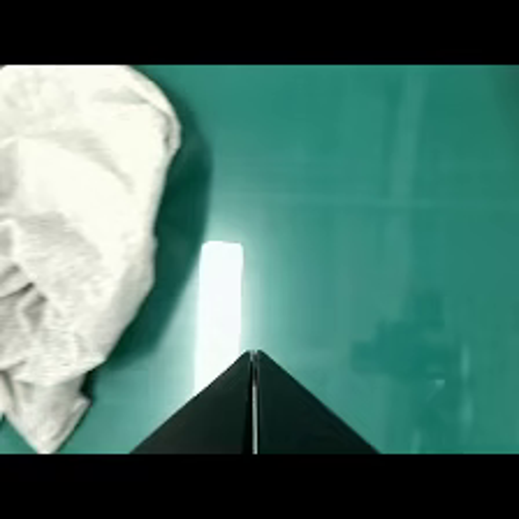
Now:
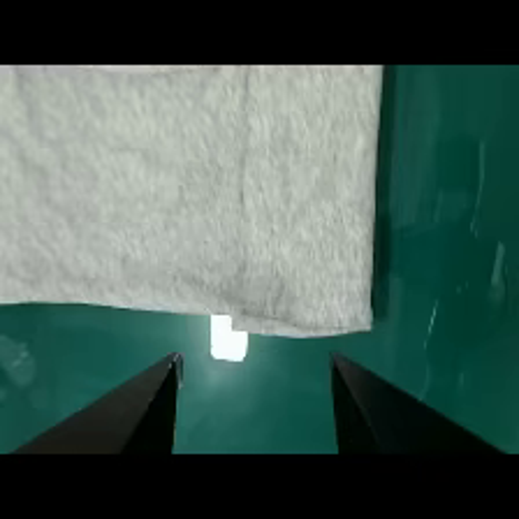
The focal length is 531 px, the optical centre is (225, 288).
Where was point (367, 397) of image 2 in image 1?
on the gripper
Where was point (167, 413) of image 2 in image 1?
on the gripper
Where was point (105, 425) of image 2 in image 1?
on the gripper
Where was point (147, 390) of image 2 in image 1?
on the gripper
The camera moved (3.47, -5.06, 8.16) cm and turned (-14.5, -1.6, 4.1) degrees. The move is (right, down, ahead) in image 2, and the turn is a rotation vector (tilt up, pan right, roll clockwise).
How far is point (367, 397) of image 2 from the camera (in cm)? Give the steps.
In image 1: it moves with the camera, so can't triangulate
Estimated depth ≈ 13.9 cm
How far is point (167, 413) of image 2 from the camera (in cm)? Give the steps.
In image 1: it moves with the camera, so can't triangulate
Estimated depth ≈ 15.2 cm
